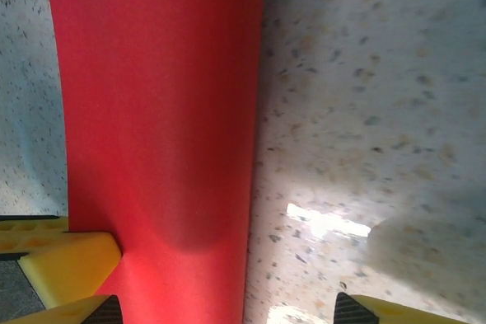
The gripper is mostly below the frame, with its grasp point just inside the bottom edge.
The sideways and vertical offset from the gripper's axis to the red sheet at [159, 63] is 21 millimetres to the left and 64 millimetres up.
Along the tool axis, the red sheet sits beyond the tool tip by 37 millimetres.
